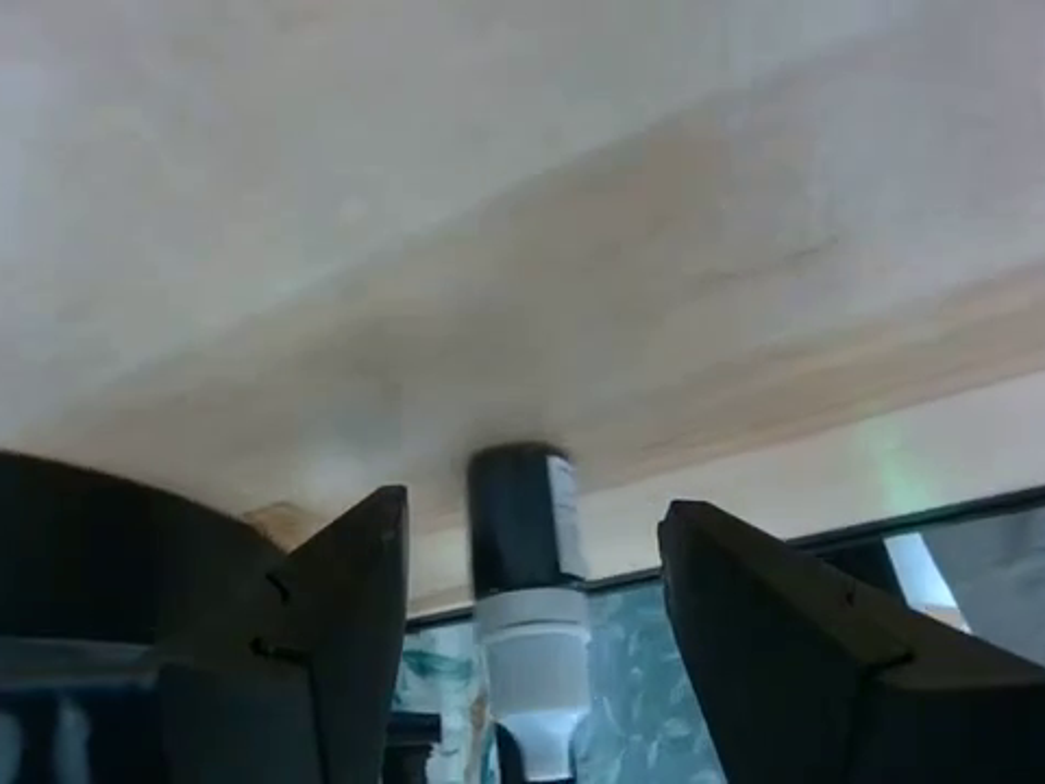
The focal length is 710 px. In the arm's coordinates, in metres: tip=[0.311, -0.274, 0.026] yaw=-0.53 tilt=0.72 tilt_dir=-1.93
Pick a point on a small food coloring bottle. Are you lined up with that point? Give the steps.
Small food coloring bottle: pixel (521, 545)
Spot straight below the gripper: (543, 521)
Gap right in the image: about -0.005 m
Gap up in the image: about 0.008 m, ignoring height (the point only appears below the landing spot because of the viewpoint)
Image right, in the arm's axes = (cos(yaw), sin(yaw)) = (cos(-0.53), sin(-0.53)) = (0.863, -0.506)
Image up, in the arm's axes = (-sin(yaw), cos(yaw)) = (0.506, 0.863)
Move = gap right * image right + gap up * image up = -0.005 * (0.863, -0.506) + 0.008 * (0.506, 0.863) = (0.000, 0.009) m
Target = tip + move = (0.311, -0.274) + (0.000, 0.009) = (0.311, -0.265) m
Distance to move = sqrt(0.000^2 + 0.009^2) = 0.009 m
Lined up (within 0.02 m)? 0.009 < 0.02, so yes
